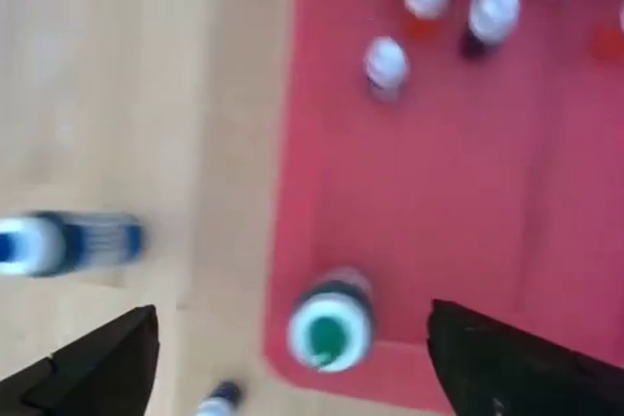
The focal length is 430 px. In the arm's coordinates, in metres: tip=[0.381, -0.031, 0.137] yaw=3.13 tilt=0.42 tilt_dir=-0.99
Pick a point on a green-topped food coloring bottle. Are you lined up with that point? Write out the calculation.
Green-topped food coloring bottle: at (327, 331)
Going straight down, the gripper lands at: (313, 286)
Offset right in the image ~ 0.006 m
Offset up in the image ~ -0.014 m
Image right, in the arm's axes = (cos(yaw), sin(yaw)) = (cos(3.13), sin(3.13)) = (-1.000, 0.012)
Image up, in the arm's axes = (-sin(yaw), cos(yaw)) = (-0.012, -1.000)
Move = offset right * image right + offset up * image up = 0.006 * (-1.000, 0.012) + (-0.014) * (-0.012, -1.000) = (-0.006, 0.014) m
New position = tip + move = (0.381, -0.031) + (-0.006, 0.014) = (0.375, -0.017) m
Length of the move = sqrt((-0.006)**2 + 0.014**2) = 0.015 m
Lined up (within 0.02 m)? 0.015 < 0.02, so yes
